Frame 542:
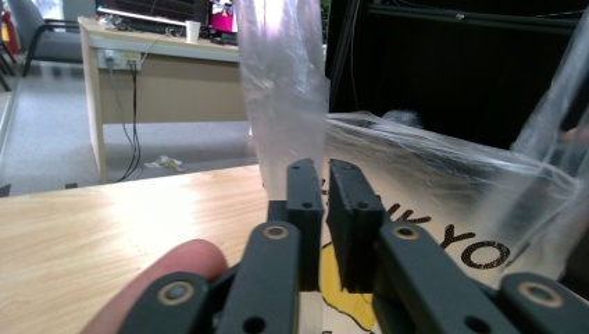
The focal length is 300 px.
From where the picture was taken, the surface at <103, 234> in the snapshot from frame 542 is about 0.36 meters away.
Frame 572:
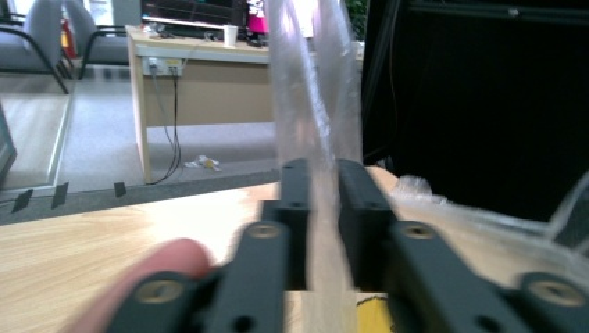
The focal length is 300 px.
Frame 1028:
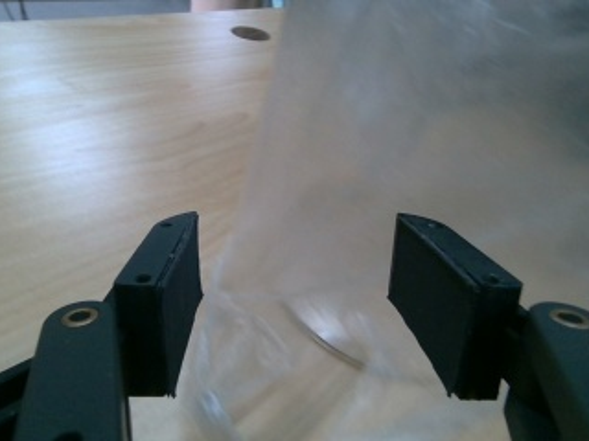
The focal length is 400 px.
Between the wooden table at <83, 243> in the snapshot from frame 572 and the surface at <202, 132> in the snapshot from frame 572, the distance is 2.05 meters.
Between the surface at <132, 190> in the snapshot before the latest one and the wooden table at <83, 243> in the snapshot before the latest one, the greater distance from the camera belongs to the surface at <132, 190> in the snapshot before the latest one.
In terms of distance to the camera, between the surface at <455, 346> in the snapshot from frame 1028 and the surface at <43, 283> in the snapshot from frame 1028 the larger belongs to the surface at <43, 283> in the snapshot from frame 1028.
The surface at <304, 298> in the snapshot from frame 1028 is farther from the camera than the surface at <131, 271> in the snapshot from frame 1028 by 0.14 meters.
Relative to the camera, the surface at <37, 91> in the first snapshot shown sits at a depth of 2.53 meters.
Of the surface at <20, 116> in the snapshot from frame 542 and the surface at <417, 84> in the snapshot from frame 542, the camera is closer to the surface at <417, 84> in the snapshot from frame 542.
